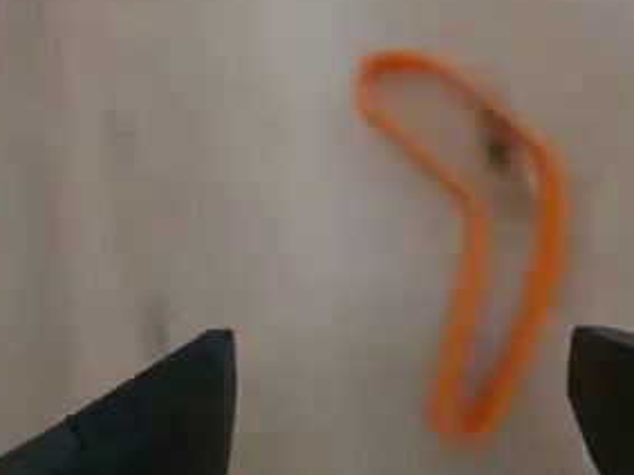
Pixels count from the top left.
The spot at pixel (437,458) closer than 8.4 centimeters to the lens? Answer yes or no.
No
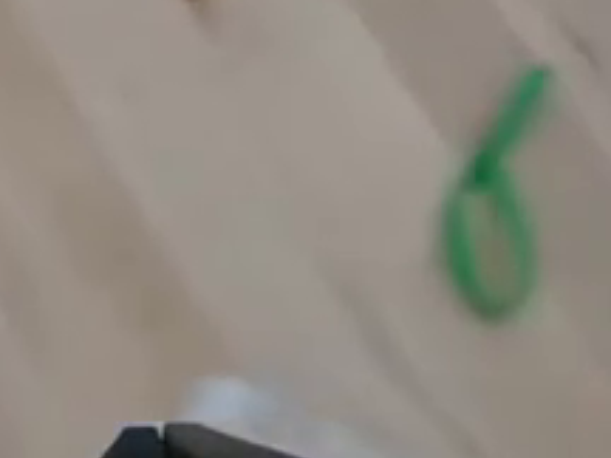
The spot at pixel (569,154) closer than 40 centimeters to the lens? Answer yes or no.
Yes
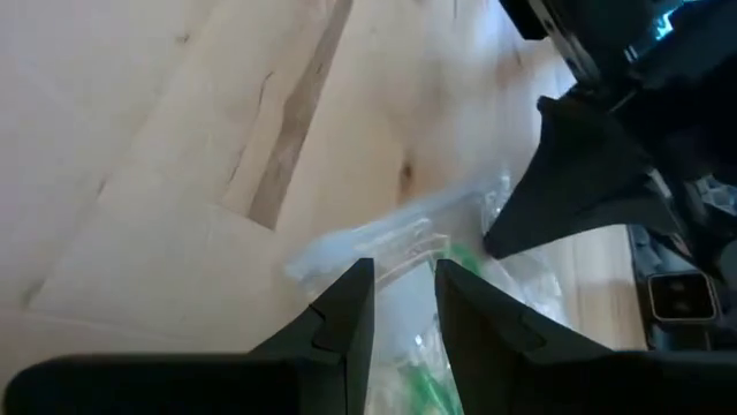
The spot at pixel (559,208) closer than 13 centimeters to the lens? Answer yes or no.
No
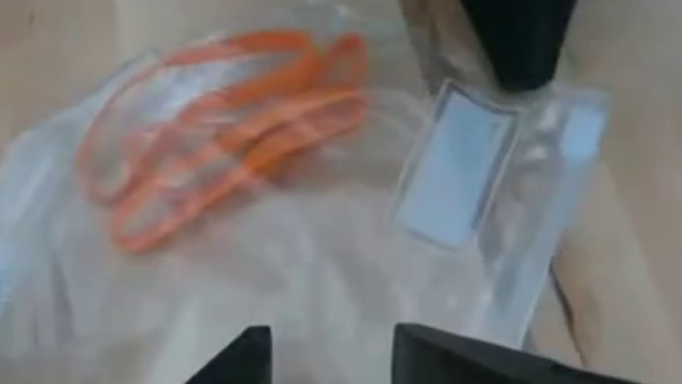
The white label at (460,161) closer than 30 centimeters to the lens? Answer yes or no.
Yes
